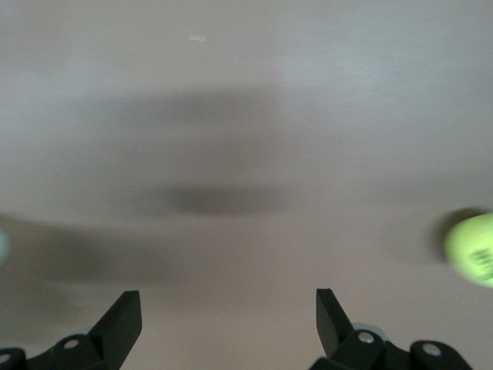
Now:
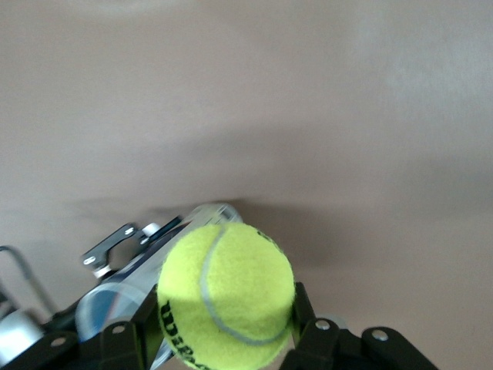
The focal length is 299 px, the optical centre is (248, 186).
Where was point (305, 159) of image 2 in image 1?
[52, 179]
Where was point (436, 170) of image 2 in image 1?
[168, 200]
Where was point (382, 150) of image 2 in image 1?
[121, 178]
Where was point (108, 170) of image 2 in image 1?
out of view
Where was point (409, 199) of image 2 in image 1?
[149, 224]
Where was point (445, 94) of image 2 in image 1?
[168, 131]
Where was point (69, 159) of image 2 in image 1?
out of view
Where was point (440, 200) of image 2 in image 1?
[174, 227]
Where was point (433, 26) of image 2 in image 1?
[150, 65]
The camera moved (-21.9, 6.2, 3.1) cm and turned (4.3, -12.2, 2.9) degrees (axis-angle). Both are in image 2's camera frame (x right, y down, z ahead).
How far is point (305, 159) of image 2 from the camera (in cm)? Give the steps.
In image 1: (52, 179)
Lens distortion: small
Corrected for the turn = (52, 179) rotated by (-4.3, 12.2, -2.9) degrees = (133, 208)
Parallax in x = 133 − 305 = -172 px
Pixels from centre = 133 − 248 = -115 px
Depth = (focal length × move right − pixels from centre × move ahead) ÷ parallax = (299 × (-21.9) − (-115) × 3.1) ÷ (-172) = (-6548.1 − (-356.5)) ÷ (-172) = -6191.6 ÷ (-172) = 36.0 cm
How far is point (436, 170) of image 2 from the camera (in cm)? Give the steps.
In image 1: (168, 200)
Lens distortion: small
Corrected for the turn = (168, 200) rotated by (-4.3, 12.2, -2.9) degrees = (235, 224)
Parallax in x = 235 − 436 = -201 px
Pixels from centre = 235 − 248 = -13 px
Depth = (focal length × move right − pixels from centre × move ahead) ÷ parallax = (299 × (-21.9) − (-13) × 3.1) ÷ (-201) = (-6548.1 − (-40.3)) ÷ (-201) = -6507.8 ÷ (-201) = 32.4 cm
